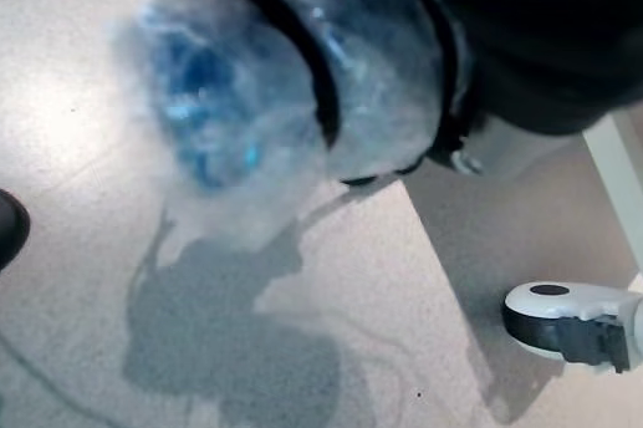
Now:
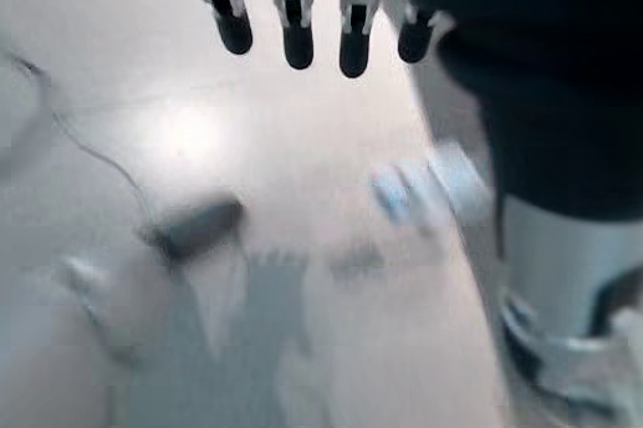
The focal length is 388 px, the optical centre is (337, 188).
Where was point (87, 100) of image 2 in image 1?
out of view
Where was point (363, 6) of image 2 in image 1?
moved
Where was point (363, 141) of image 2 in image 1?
hidden
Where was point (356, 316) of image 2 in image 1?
[259, 318]
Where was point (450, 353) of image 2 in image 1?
[403, 329]
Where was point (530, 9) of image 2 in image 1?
on the gripper
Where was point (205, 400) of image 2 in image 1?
out of view
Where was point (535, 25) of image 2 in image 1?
on the gripper
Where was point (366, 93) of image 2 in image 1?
out of view
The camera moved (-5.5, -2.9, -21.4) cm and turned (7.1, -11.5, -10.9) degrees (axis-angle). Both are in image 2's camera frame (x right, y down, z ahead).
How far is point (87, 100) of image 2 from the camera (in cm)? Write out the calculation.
Same point in image 1: out of view, so can't triangulate
Estimated depth ≈ 58.1 cm
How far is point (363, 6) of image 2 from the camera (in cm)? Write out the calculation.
Same point in image 1: it moved, so can't triangulate
Estimated depth ≈ 18.0 cm
